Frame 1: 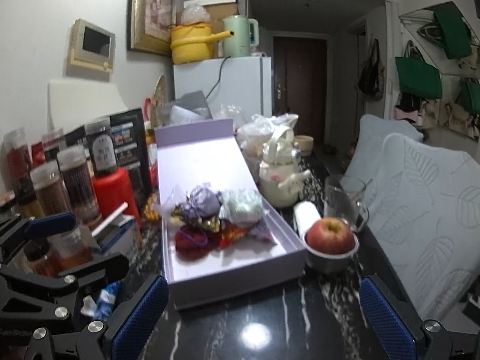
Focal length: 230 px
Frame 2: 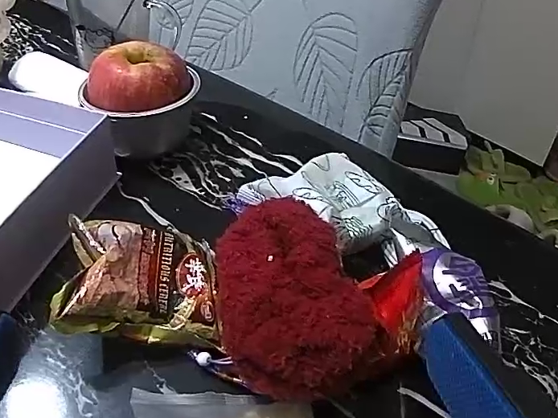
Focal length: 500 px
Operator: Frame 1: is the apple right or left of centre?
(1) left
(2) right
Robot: (2)
